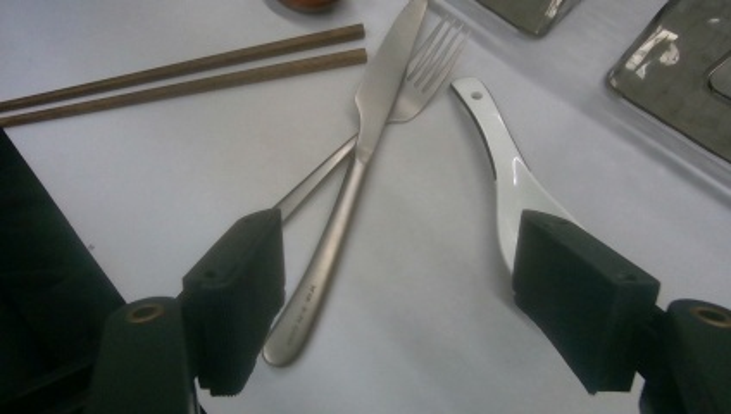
(1) Depth estimate for the metal spoon at pixel (506,176), please.
Solution: 18.4 centimetres
(2) Which is more close to camera, point (707,145) or point (588,332)?
Solution: Point (588,332)
(3) Tell me the distance from the camera to the metal knife at pixel (354,163).
Solution: 19.6 centimetres
(4) Check whether the distance from the camera to the fork at pixel (423,61) exceeds 50 centimetres.
Solution: No
